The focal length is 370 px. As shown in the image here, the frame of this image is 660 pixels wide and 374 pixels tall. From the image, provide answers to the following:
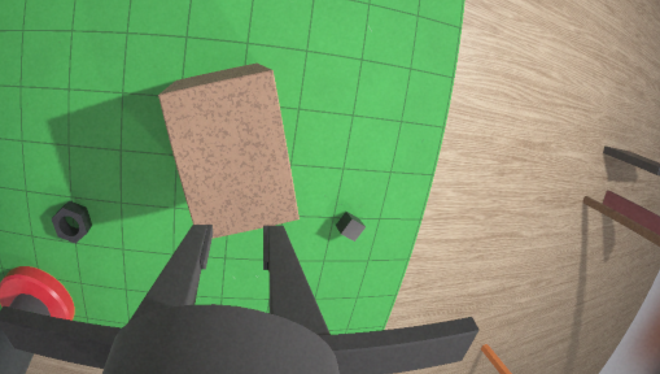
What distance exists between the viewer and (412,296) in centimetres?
152.7

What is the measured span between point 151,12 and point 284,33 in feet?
0.360

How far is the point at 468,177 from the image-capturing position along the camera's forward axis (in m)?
1.372

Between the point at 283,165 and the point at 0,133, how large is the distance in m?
0.263

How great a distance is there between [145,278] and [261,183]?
0.634 ft

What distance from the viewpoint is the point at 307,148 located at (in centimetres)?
31.7

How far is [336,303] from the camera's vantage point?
0.395 metres

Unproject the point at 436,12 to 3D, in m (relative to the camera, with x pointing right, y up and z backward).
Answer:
(0.105, 0.157, -0.305)

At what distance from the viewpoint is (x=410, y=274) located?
1.468m

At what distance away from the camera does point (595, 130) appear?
1.563 m

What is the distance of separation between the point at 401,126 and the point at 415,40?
8.0cm

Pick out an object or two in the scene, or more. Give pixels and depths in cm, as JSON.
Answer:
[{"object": "box", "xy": [231, 148], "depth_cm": 20.7}, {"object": "cube", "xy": [350, 226], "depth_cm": 33.9}, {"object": "nut", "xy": [66, 227], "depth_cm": 27.1}]

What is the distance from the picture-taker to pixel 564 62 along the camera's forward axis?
4.407ft

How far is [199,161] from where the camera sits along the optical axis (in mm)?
204

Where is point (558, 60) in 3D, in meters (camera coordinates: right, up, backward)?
(1.021, 0.504, -1.326)
